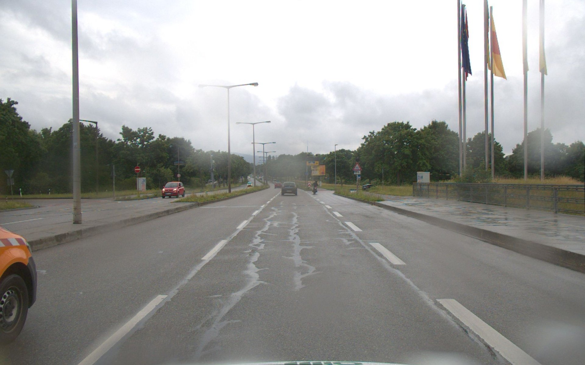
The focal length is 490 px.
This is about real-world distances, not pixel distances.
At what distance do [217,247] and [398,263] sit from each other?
407cm

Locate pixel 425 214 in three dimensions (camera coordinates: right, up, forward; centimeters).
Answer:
(521, -136, 2005)

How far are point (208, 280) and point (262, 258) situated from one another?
2.32 metres

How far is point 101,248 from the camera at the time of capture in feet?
34.6

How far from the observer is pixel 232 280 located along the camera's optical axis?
7.50 m

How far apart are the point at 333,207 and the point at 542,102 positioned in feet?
111

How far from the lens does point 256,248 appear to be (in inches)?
422

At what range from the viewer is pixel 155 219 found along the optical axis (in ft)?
57.7

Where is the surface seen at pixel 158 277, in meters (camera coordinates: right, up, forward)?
(-2.11, -1.43, 7.51)

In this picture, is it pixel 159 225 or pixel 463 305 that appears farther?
pixel 159 225

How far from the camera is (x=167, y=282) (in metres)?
7.20

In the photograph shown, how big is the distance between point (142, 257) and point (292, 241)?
3.88 metres

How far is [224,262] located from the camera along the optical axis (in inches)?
354

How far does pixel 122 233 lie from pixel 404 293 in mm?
9118

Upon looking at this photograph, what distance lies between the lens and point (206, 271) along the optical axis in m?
8.09

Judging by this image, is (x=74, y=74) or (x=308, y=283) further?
(x=74, y=74)

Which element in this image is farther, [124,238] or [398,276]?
[124,238]

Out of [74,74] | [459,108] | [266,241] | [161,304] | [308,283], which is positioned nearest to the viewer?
[161,304]

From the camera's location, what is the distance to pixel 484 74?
159 feet

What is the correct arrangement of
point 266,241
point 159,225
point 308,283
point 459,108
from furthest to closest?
point 459,108 > point 159,225 > point 266,241 > point 308,283

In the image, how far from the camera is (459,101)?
51.8m

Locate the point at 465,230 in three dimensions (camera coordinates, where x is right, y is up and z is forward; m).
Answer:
(5.15, -1.49, 15.07)

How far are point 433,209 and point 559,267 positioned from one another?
13.3 m
